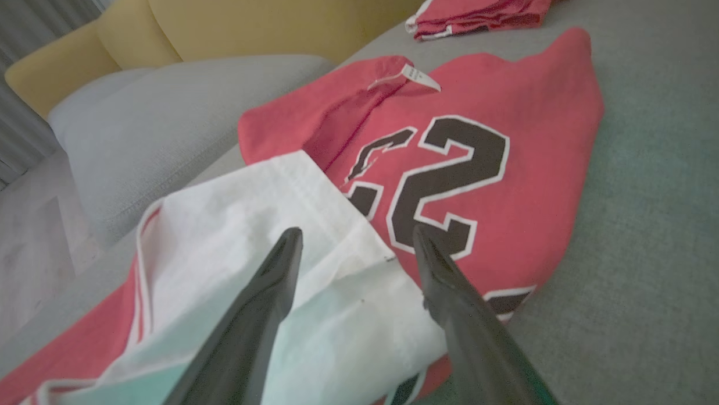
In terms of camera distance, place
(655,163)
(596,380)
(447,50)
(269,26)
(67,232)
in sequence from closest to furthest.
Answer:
1. (596,380)
2. (655,163)
3. (447,50)
4. (269,26)
5. (67,232)

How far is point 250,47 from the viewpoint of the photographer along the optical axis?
868 millimetres

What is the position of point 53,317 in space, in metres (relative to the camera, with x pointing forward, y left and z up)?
(0.206, 0.243, -0.091)

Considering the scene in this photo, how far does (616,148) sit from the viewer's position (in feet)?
0.535

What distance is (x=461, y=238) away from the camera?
12.2 cm

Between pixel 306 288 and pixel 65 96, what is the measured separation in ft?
8.995

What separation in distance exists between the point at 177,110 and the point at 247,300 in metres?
0.612

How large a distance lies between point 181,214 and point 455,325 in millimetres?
130

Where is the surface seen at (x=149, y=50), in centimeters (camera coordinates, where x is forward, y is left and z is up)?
(138.9, 105.6, 76.2)

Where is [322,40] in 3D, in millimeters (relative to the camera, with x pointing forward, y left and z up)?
(673, 88, 382)

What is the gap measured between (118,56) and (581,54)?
2.515 metres

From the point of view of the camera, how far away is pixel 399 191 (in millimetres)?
131

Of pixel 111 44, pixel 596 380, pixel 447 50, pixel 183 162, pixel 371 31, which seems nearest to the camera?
pixel 596 380

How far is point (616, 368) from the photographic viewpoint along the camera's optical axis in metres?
0.097

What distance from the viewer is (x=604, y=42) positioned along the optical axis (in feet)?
0.816

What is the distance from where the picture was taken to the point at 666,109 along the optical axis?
17.7cm

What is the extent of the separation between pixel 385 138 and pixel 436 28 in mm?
257

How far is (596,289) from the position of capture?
11.5 cm

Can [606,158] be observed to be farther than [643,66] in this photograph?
No

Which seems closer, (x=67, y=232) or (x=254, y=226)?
(x=254, y=226)

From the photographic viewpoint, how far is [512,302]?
9.9 centimetres

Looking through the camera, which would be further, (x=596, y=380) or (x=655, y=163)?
(x=655, y=163)

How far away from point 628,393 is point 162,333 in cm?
16.8
